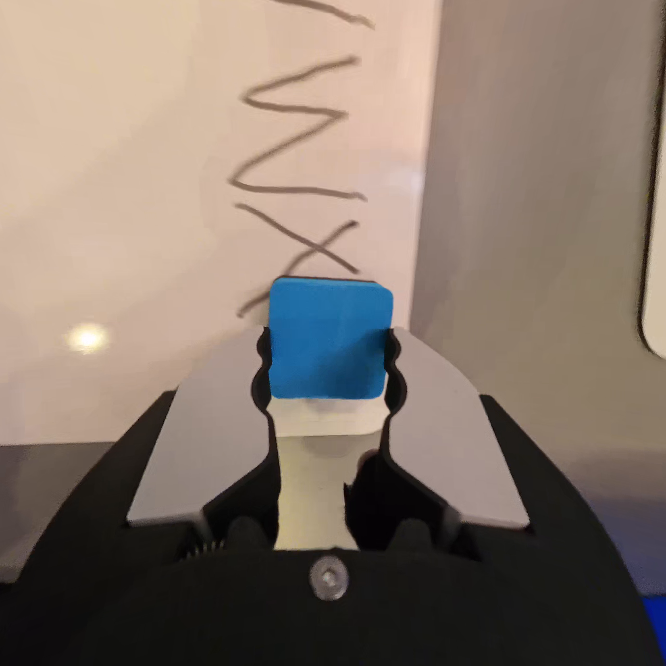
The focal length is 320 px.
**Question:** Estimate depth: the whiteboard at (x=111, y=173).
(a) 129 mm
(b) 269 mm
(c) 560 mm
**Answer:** (a) 129 mm

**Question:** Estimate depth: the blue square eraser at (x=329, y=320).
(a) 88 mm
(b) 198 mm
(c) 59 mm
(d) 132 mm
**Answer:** (d) 132 mm

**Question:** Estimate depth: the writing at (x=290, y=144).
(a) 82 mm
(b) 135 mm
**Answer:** (b) 135 mm

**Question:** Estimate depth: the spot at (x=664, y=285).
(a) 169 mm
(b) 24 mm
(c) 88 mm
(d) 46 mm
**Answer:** (a) 169 mm

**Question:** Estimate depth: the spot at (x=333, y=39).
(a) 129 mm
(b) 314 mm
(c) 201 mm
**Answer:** (a) 129 mm

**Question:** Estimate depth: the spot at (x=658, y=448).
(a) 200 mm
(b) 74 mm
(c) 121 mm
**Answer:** (a) 200 mm

